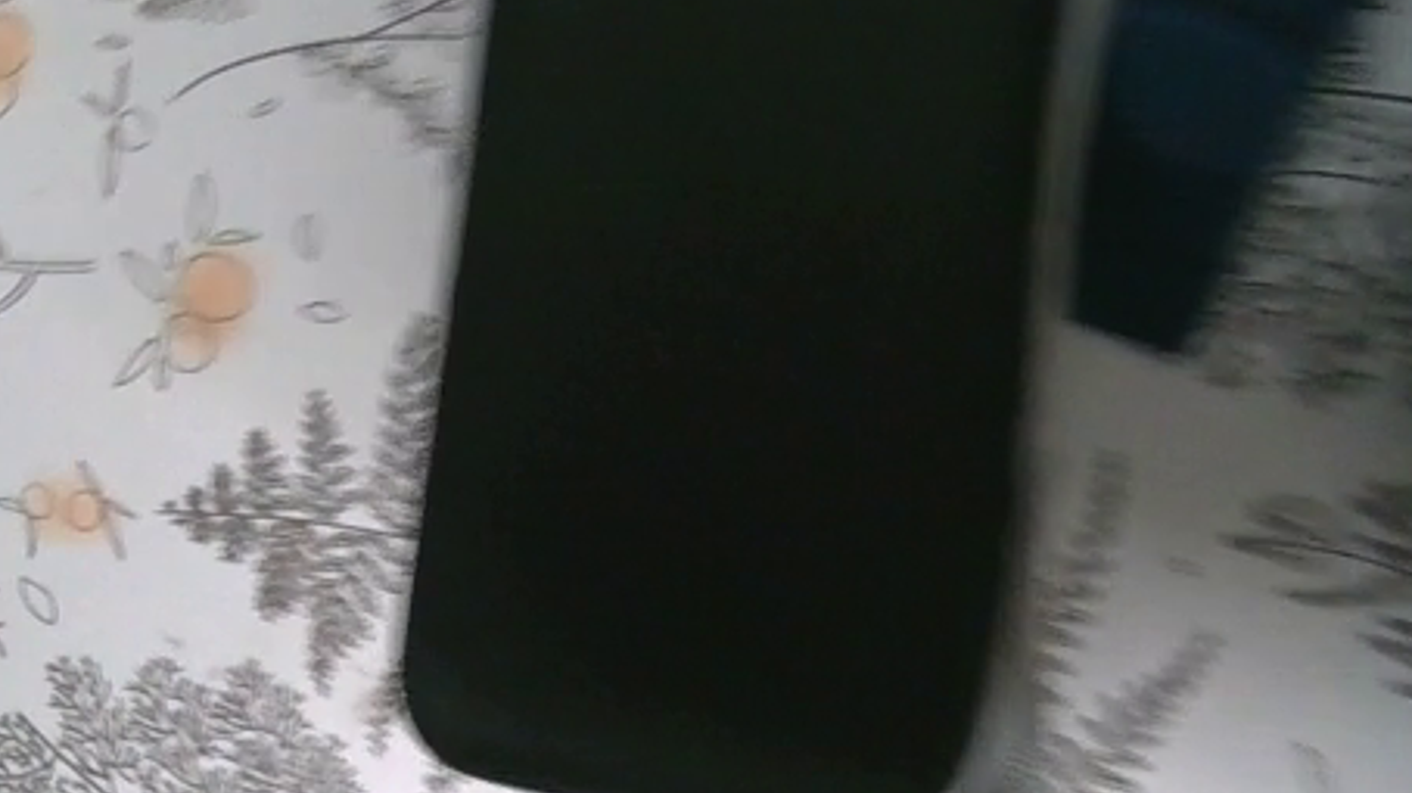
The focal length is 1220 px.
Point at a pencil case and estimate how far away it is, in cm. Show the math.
Pixel: (738, 306)
Endpoints: (454, 272), (1034, 322)
Span in pixels = √((1034 - 454)² + (322 - 272)²) = 582 px
True span ≈ 6.7 cm
Depth = focal length · true span / span in pixels = 1220 · 6.7 / 582 = 14.0 cm
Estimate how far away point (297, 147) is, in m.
0.192
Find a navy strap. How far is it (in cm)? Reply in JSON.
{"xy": [1236, 57], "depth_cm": 15.3}
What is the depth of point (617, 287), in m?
0.140
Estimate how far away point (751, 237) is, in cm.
13.6
